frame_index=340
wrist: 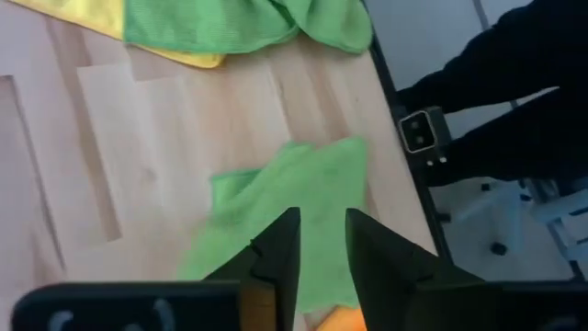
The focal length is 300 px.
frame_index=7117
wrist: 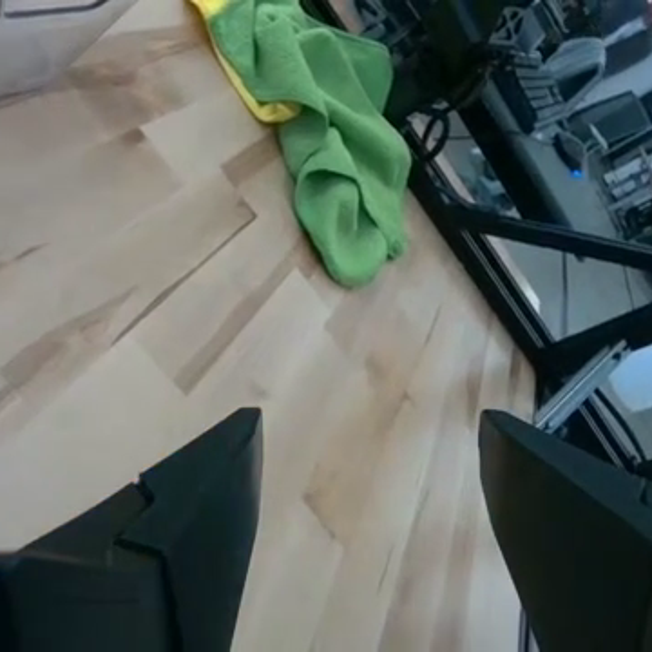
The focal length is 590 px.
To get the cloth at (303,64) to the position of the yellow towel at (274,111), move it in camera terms 0.023 meters left, 0.039 meters down and 0.003 meters back.
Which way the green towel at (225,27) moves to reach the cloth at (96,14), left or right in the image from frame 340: left.
